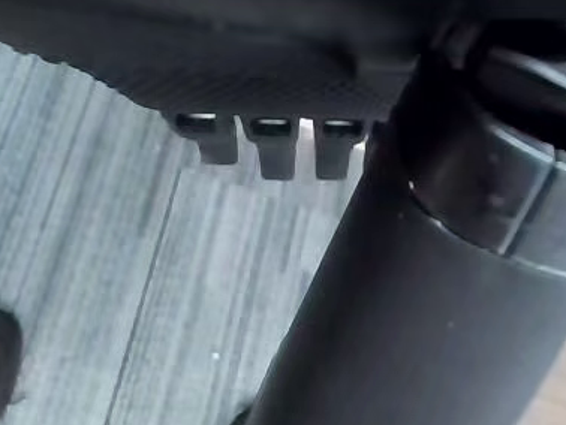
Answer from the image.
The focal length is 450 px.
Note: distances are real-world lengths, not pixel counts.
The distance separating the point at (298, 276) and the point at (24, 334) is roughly 13 inches.
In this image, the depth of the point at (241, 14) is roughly 2 inches.
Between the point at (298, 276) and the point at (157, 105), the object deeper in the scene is the point at (298, 276).
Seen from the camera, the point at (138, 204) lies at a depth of 23 inches.
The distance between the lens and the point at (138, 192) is 23 inches.
